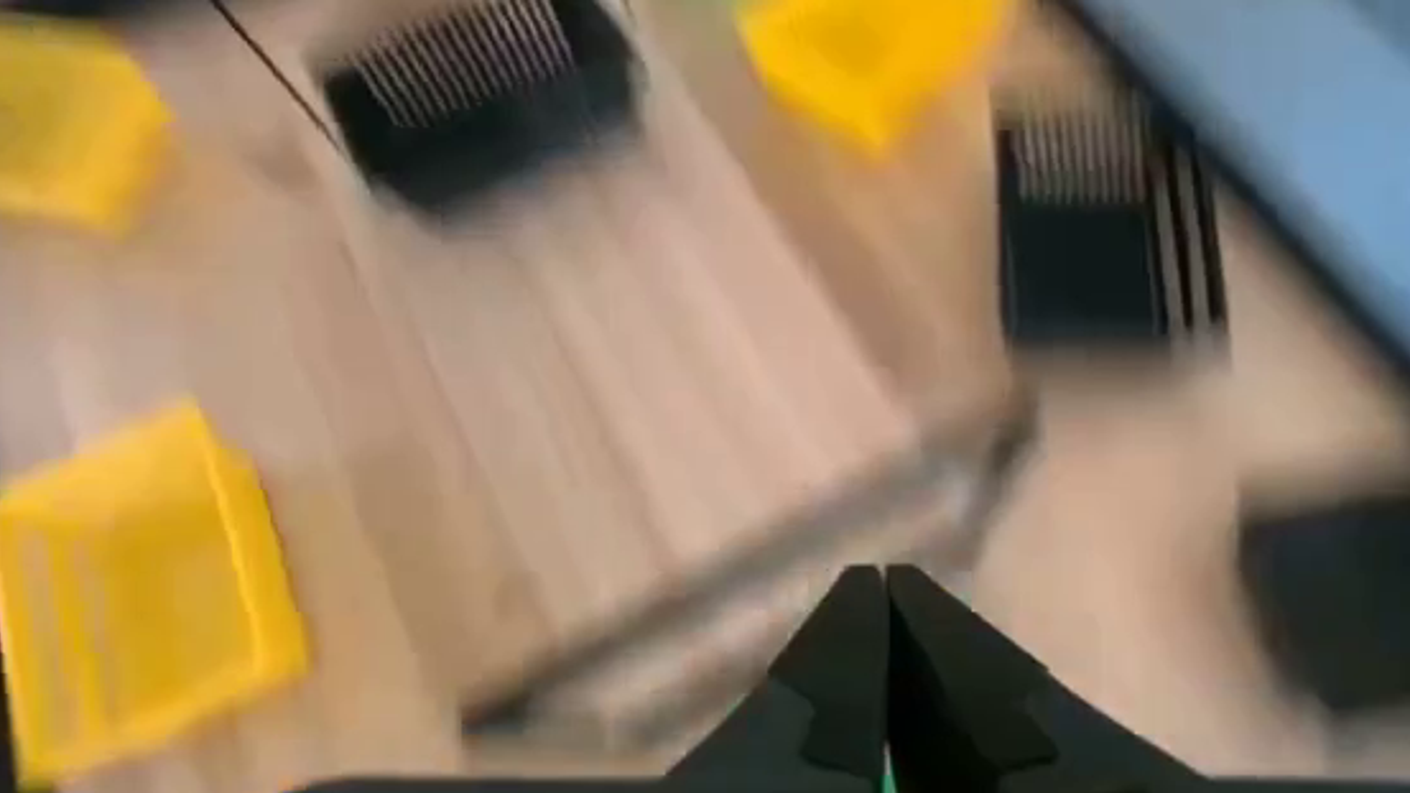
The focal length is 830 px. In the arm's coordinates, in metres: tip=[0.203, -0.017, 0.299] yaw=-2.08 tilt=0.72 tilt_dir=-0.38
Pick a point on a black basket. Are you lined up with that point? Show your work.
Black basket: at (1110, 253)
Spot straight below the gripper: (898, 719)
Offset right in the picture ≈ 0.125 m
Offset up in the picture ≈ 0.248 m
Picture right, in the arm's axes = (cos(yaw), sin(yaw)) = (cos(-2.08), sin(-2.08)) = (-0.487, -0.873)
Picture up, in the arm's axes = (-sin(yaw), cos(yaw)) = (0.873, -0.487)
Move = offset right · picture right + offset up · picture up = 0.125 · (-0.487, -0.873) + 0.248 · (0.873, -0.487) = (0.156, -0.230) m
New position = tip + move = (0.203, -0.017) + (0.156, -0.230) = (0.359, -0.247) m
Length of the move = √(0.156² + (-0.230)²) = 0.278 m
Lined up (within 0.02 m)? 0.278 ≥ 0.02, so no
